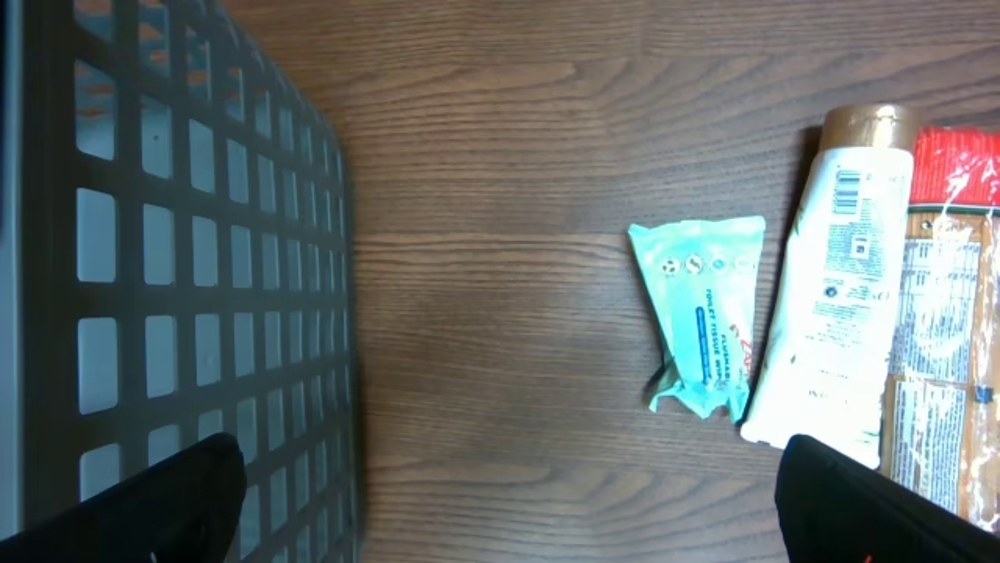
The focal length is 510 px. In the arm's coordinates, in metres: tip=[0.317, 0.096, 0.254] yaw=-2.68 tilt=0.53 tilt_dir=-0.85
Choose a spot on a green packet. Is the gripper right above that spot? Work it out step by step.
Green packet: at (696, 255)
Going straight down, the gripper lands at: (556, 354)
Gap right in the picture ≈ 0.088 m
Gap up in the picture ≈ 0.065 m
Picture right, in the arm's axes = (cos(yaw), sin(yaw)) = (cos(-2.68), sin(-2.68)) = (-0.895, -0.445)
Picture up, in the arm's axes = (-sin(yaw), cos(yaw)) = (0.445, -0.895)
Move = gap right × picture right + gap up × picture up = 0.088 × (-0.895, -0.445) + 0.065 × (0.445, -0.895) = (-0.050, -0.097) m
New position = tip + move = (0.317, 0.096) + (-0.050, -0.097) = (0.267, -0.001) m
Length of the move = √((-0.050)² + (-0.097)²) = 0.109 m
Lined up (within 0.02 m)? 0.109 ≥ 0.02, so no
